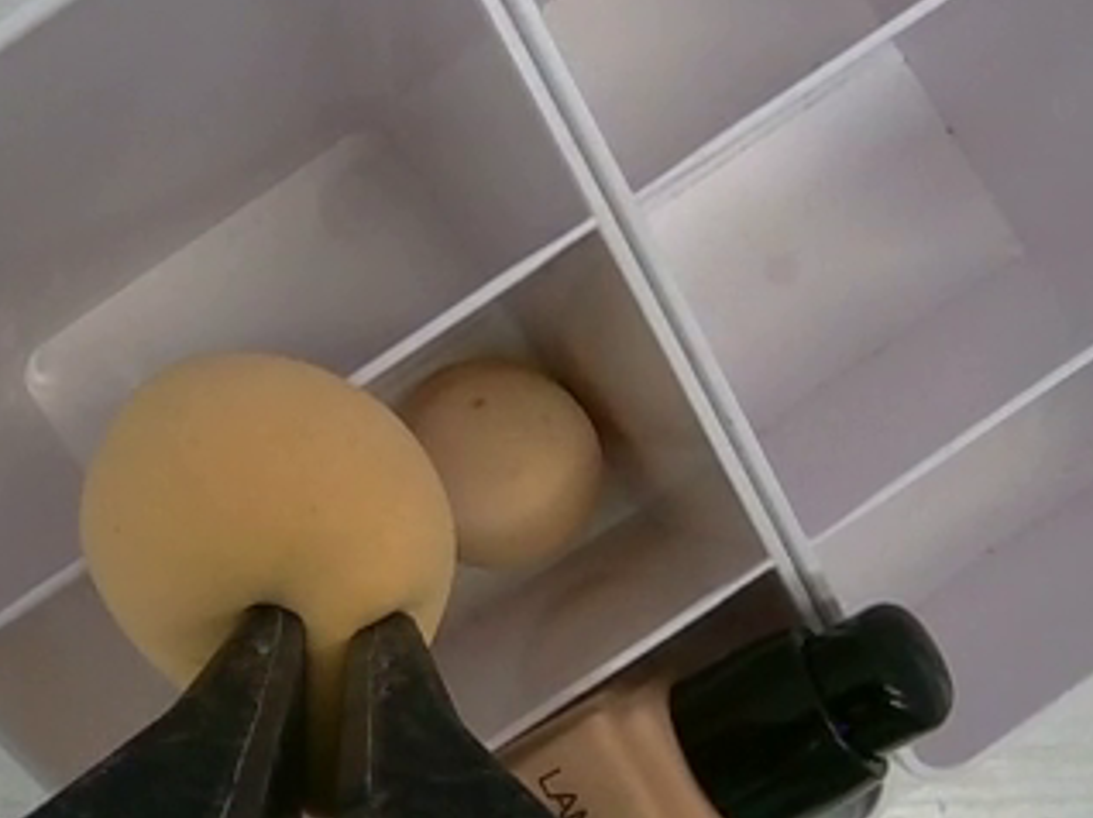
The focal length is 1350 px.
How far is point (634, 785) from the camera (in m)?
0.17
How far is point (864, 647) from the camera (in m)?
0.17
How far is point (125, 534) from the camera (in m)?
0.14
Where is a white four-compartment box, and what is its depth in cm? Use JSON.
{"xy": [740, 128], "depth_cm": 15.3}
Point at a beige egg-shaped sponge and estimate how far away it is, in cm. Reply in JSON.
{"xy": [513, 441], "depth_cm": 21.6}
